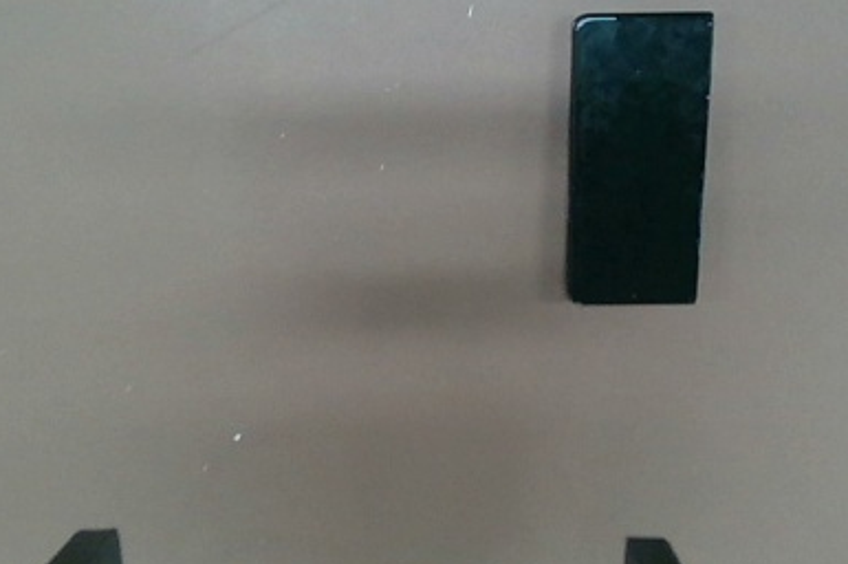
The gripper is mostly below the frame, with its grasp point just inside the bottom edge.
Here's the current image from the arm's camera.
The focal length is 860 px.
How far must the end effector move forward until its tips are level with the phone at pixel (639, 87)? 29.0 cm
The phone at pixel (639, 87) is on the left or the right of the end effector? Right
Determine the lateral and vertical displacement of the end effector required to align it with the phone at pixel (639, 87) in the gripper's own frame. 11.8 cm to the right / 10.9 cm up
